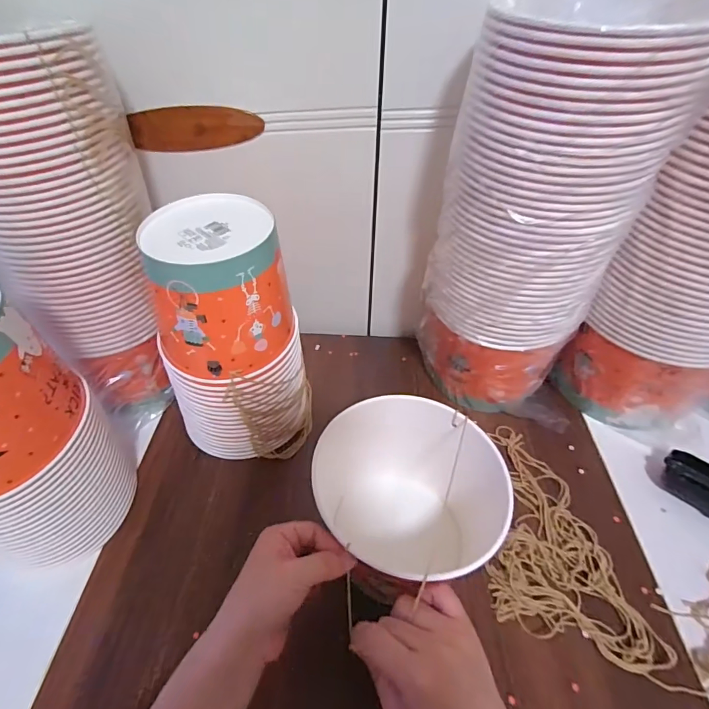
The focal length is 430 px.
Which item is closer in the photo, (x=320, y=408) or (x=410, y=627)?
(x=410, y=627)

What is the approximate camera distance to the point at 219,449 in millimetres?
523

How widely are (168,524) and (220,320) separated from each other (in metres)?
0.258

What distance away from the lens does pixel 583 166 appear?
0.344 metres

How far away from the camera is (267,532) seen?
0.346m

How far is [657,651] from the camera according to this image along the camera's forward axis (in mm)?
426

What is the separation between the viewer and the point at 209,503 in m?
0.499

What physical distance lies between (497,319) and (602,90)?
8.61 inches

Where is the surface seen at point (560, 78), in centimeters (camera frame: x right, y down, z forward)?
(14.4, -19.8, 31.2)

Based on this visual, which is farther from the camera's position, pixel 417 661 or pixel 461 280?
pixel 461 280

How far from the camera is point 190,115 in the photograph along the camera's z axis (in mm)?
468

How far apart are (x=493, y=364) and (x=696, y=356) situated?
185mm

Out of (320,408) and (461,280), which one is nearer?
(461,280)

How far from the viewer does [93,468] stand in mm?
456

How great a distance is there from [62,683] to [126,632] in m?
0.060

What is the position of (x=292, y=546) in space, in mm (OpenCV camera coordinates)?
(-52, 151, 346)

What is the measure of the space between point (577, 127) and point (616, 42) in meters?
0.053

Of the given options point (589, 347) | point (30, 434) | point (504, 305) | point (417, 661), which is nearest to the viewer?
point (417, 661)

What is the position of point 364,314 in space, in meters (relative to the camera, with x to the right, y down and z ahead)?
(0.011, -0.068, 0.701)

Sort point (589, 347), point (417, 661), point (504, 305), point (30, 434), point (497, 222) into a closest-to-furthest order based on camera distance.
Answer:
point (417, 661) < point (30, 434) < point (497, 222) < point (504, 305) < point (589, 347)

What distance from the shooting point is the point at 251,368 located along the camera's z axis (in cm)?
43.0

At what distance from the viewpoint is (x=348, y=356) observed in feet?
2.208

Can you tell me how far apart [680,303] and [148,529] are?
1.953ft
